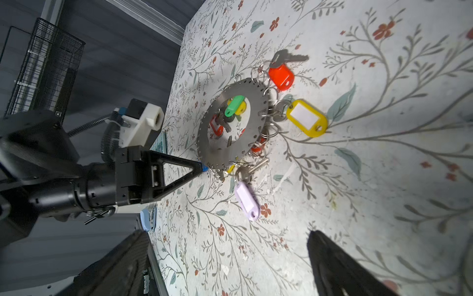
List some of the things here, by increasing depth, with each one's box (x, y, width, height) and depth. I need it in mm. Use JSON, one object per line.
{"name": "yellow key tag", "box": [286, 99, 42, 39], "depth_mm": 159}
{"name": "metal key", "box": [272, 100, 19, 22], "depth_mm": 196}
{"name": "red key tag", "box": [269, 64, 26, 27], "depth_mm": 199}
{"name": "purple key tag", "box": [234, 182, 26, 39], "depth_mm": 201}
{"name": "metal key", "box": [270, 49, 39, 20], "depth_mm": 213}
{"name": "metal key", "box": [236, 158, 33, 25], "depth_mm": 224}
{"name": "gray ring-shaped plate", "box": [197, 78, 73, 91], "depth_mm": 246}
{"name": "green key tag", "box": [224, 95, 21, 22], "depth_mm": 258}
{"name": "metal key", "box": [217, 110, 14, 23], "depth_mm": 284}
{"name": "red key tag", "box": [210, 114, 14, 24], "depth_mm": 285}
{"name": "black wire basket", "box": [5, 18, 80, 104], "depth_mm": 493}

